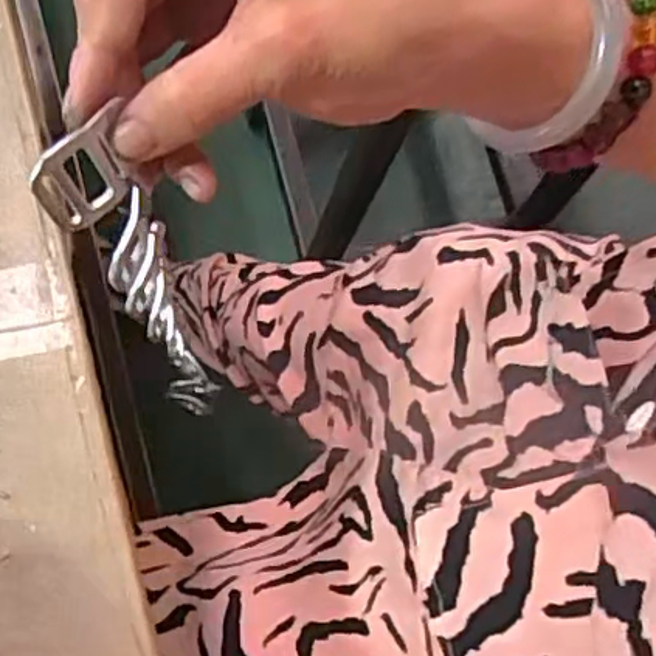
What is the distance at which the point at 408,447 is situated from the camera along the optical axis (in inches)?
20.16

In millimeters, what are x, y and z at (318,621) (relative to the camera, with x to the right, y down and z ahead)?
(-7, 166, 510)

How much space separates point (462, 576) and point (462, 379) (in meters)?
0.13

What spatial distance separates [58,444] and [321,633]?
0.19 m

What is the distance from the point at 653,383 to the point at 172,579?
1.257 feet

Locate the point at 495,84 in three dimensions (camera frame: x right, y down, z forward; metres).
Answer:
(0.051, -0.076, 0.295)

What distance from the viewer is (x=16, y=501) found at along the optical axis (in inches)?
15.74

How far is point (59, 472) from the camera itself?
0.41 meters

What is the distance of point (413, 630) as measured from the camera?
1.497 ft

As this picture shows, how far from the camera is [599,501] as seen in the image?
1.213 feet

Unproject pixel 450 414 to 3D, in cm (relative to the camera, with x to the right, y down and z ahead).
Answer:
(6.2, 4.7, 49.1)

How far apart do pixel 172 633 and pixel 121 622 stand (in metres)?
0.19

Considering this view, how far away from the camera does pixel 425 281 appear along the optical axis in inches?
22.63

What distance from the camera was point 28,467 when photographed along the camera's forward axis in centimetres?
40.4

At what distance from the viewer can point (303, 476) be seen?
630 millimetres

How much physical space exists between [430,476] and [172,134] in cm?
27.2

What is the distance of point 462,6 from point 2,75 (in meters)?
0.27

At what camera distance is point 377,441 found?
1.821 feet
